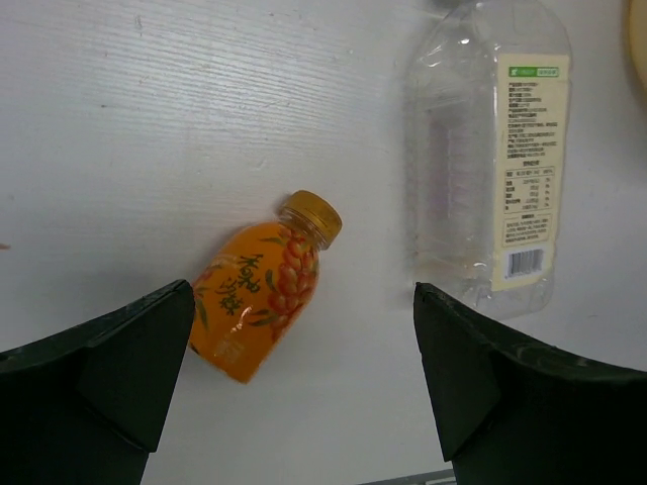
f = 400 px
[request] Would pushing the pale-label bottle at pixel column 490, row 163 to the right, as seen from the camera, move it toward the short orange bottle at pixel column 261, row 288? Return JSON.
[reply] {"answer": "no"}
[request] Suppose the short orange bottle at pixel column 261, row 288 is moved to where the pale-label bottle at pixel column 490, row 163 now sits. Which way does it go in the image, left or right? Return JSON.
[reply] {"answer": "right"}
